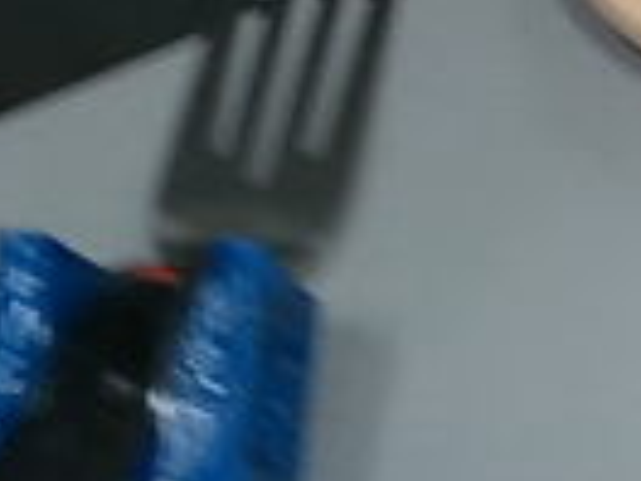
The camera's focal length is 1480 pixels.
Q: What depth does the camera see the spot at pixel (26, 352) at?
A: approx. 24 cm
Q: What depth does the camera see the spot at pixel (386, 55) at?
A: approx. 32 cm
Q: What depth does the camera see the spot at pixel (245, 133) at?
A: approx. 32 cm
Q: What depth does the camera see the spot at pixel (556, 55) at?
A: approx. 31 cm
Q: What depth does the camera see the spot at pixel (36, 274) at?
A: approx. 25 cm
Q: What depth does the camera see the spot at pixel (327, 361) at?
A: approx. 28 cm
